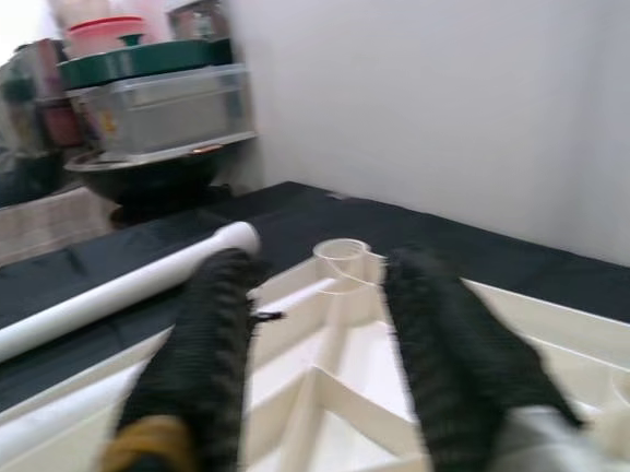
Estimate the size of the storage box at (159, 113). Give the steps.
Real span ≈ 35.1 cm
Edges: (92, 124), (248, 100)
Span in pixels = √((248 - 92)² + (124 - 100)²) = 158 px
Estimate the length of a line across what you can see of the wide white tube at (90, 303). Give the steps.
Real span ≈ 3.3 cm
Edges: (85, 292), (97, 319)
Span in pixels = √((97 - 85)² + (319 - 292)²) = 30 px
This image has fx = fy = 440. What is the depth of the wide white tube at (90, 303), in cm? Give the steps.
Distance from the camera = focal length × real span / span in pixels = 440 × 3.3 / 30 = 48.4 cm
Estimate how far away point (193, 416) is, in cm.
6.7
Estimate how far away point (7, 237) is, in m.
1.065
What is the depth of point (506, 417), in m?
0.065
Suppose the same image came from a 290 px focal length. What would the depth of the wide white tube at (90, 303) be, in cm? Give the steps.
Distance from the camera = focal length × real span / span in pixels = 290 × 3.3 / 30 = 31.9 cm
